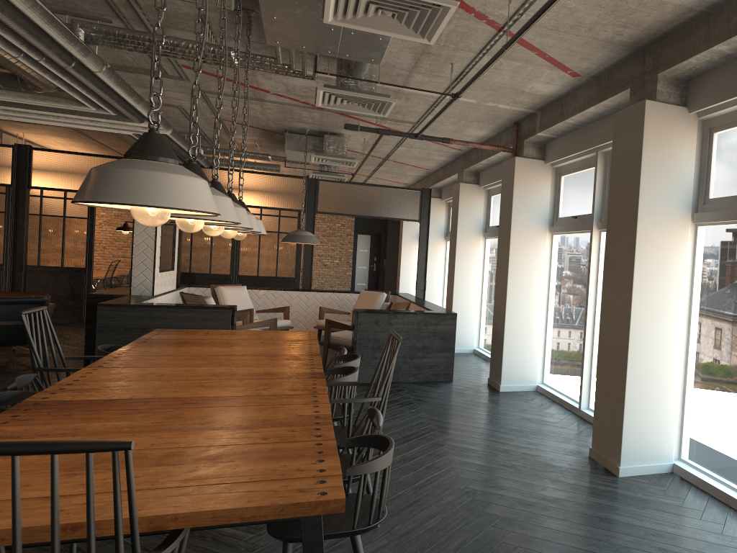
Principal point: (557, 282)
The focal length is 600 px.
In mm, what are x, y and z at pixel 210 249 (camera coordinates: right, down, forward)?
(-6227, -591, 10714)

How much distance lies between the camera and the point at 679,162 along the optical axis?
4329mm

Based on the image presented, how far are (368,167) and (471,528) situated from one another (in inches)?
366

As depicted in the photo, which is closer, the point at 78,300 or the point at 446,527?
the point at 446,527

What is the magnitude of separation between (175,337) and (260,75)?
276cm

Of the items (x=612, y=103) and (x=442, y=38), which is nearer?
(x=442, y=38)

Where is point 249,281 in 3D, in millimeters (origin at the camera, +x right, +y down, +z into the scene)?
(-5672, -12, 10990)

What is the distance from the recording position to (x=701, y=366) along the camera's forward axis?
4344 mm

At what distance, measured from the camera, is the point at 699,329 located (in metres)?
4.39

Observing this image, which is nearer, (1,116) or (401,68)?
(401,68)

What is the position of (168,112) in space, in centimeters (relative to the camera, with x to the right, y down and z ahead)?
(-496, -216, 761)

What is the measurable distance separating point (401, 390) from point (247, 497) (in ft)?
16.6

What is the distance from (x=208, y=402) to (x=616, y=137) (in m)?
3.22

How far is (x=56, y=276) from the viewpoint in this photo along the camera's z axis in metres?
9.87

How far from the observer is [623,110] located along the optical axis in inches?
176

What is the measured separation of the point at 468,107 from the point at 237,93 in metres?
2.48

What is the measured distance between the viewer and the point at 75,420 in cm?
221

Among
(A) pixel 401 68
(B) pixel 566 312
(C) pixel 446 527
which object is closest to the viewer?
(C) pixel 446 527

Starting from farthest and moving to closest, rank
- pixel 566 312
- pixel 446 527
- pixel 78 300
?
1. pixel 78 300
2. pixel 566 312
3. pixel 446 527

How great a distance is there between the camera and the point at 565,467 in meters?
4.38

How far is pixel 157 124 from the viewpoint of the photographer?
1.75 meters

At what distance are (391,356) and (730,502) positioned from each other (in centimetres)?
232

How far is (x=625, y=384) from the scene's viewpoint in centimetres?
426
